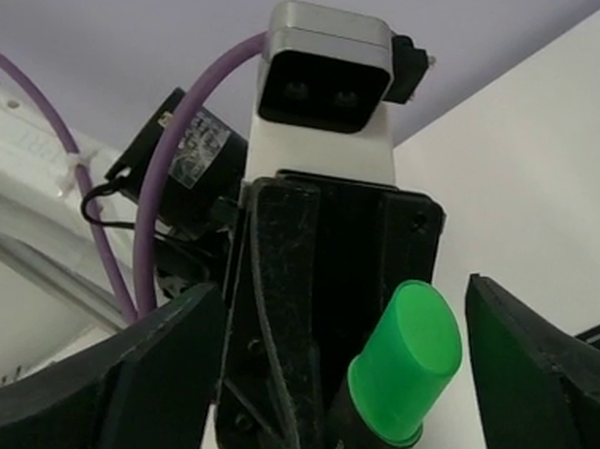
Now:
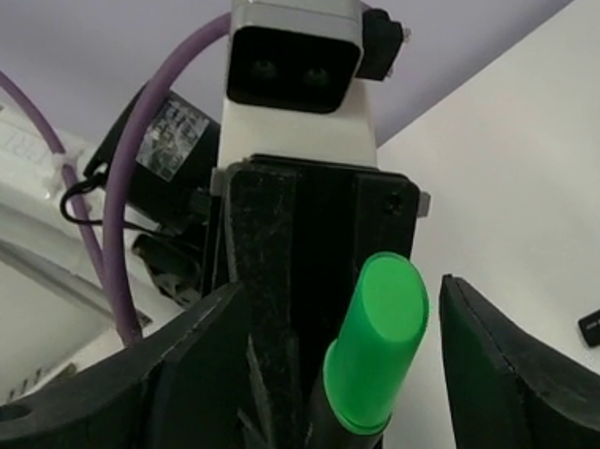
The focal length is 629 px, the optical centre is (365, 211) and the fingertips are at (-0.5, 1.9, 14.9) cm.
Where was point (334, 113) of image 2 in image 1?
[359, 133]
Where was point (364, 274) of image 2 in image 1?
[397, 296]
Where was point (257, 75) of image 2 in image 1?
[289, 95]
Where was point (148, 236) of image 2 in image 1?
[159, 239]
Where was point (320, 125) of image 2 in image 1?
[345, 144]
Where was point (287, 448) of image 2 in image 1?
out of view
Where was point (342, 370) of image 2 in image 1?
[372, 384]
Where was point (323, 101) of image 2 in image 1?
[349, 122]
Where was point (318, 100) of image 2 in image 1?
[345, 120]
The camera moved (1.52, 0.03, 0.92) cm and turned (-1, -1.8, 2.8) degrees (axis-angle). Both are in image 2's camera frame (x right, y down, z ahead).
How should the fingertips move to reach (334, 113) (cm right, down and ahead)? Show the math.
Same point in image 1: (359, 133)
Lens distortion: small
Corrected for the turn = (359, 133) rotated by (1, 1.8, -2.8) degrees = (375, 122)
Shift in x = 375 - 334 = 41 px
Pixels from centre = 375 - 365 = 10 px
Depth = (focal length * move right - pixels from centre * move ahead) / shift = (629 * 1.52 - 10 * 0.92) / 41 = (956.08 - 9.2) / 41 = 946.88 / 41 = 23.1 cm
Right of the camera = (x - centre x) * depth / focal length = (334 - 365) * 23.1 / 629 = -1.1 cm
Down from the camera = (y - centre y) * depth / focal length = (113 - 211) * 23.1 / 629 = -3.6 cm
From the fingertips = (right, down, depth) - fingertips = (-1.1, -3.6, 23.1) - (-0.5, 1.9, 14.9) = (-0.6, -5.5, 8.2) cm
Is that point where the fingertips would close? no
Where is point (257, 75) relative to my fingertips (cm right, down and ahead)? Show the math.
Same point in image 1: (289, 95)
Lens distortion: small
Corrected for the turn = (289, 95) rotated by (1, 1.8, -2.8) degrees = (303, 87)
Shift in x = 303 - 257 = 46 px
Pixels from centre = 303 - 365 = -62 px
Depth = (focal length * move right - pixels from centre * move ahead) / shift = (629 * 1.52 - (-62) * 0.92) / 46 = (956.08 - (-57.04)) / 46 = 1013.12 / 46 = 22.0 cm
Right of the camera = (x - centre x) * depth / focal length = (257 - 365) * 22.0 / 629 = -3.8 cm
Down from the camera = (y - centre y) * depth / focal length = (75 - 211) * 22.0 / 629 = -4.8 cm
From the fingertips = (right, down, depth) - fingertips = (-3.8, -4.8, 22.0) - (-0.5, 1.9, 14.9) = (-3.3, -6.7, 7.1) cm
Is that point where the fingertips would close? no
